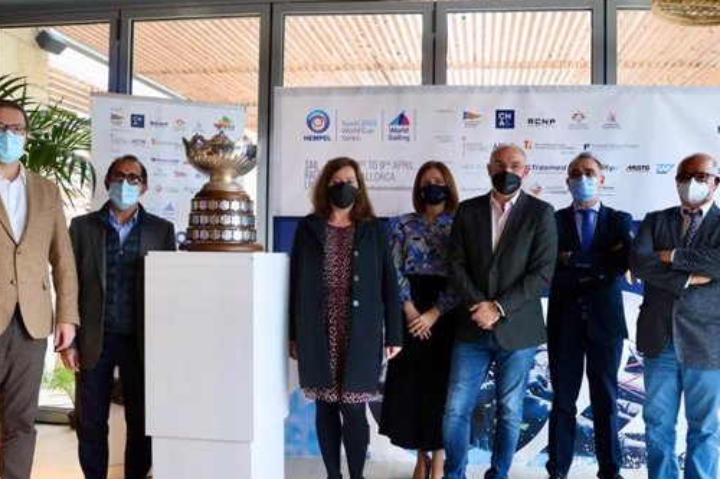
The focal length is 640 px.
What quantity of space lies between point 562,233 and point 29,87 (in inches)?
150

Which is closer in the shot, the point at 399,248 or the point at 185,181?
the point at 399,248

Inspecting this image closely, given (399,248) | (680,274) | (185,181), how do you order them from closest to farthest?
(680,274) → (399,248) → (185,181)

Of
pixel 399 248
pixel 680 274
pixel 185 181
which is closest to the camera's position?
pixel 680 274

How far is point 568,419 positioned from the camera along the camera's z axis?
119 inches

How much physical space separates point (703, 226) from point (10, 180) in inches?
112

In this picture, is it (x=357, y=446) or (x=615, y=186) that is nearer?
(x=357, y=446)

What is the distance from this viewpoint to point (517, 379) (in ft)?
9.30

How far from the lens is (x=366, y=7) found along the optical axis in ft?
14.0

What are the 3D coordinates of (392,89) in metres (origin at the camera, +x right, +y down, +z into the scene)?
(0.20, -0.89, 3.87)

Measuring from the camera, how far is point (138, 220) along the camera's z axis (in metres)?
2.92

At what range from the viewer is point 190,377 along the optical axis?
8.62ft

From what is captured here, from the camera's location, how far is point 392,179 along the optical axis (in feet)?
12.6

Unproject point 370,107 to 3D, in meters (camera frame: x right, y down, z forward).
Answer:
(0.07, -0.79, 3.88)

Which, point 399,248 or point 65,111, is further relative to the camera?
point 65,111

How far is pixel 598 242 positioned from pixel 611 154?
0.87m

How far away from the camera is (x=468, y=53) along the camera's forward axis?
411 cm

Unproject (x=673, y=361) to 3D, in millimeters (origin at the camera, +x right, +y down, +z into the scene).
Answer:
(1362, 532, 2676)

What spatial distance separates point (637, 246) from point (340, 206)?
4.32 ft

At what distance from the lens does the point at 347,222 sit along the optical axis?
2.89 metres

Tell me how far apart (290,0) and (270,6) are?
0.47ft

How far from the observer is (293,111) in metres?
3.96

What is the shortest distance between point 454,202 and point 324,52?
5.50ft
